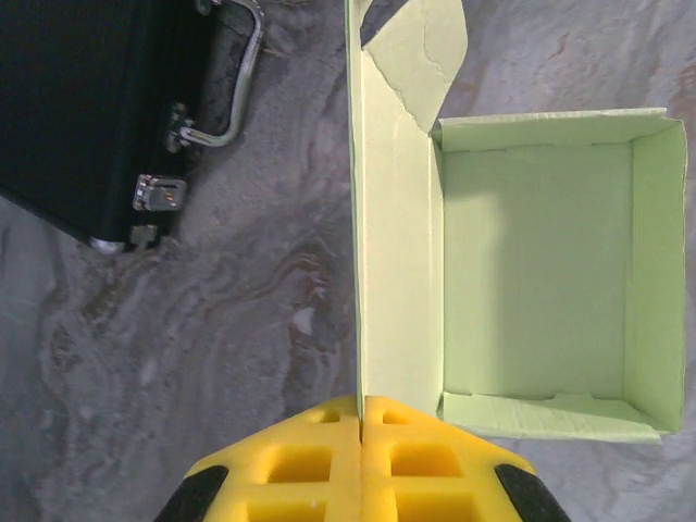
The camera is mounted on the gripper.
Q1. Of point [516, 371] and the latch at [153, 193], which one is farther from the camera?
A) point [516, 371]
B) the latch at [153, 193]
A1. B

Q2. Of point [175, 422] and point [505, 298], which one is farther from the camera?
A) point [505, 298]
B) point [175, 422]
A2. B

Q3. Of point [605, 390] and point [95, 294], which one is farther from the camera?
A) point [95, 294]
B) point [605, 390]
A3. A

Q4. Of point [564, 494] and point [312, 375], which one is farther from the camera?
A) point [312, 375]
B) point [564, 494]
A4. A

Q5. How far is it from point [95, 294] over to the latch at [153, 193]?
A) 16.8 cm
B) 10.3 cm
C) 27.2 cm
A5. A

